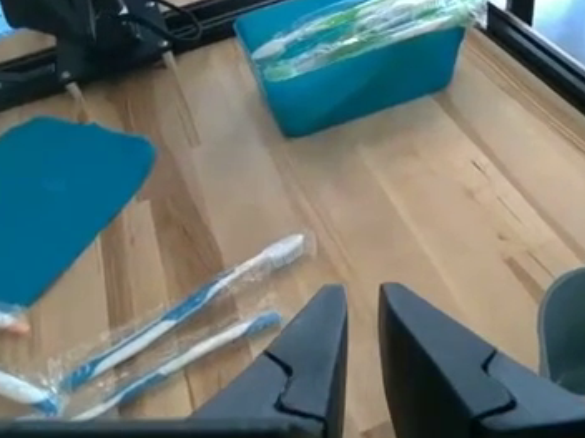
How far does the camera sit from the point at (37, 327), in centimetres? 38.9 centimetres
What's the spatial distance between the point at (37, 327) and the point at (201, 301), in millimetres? 122 millimetres
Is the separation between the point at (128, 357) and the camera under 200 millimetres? No
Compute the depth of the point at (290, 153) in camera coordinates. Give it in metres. 0.467 metres
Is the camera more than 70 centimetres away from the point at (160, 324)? No
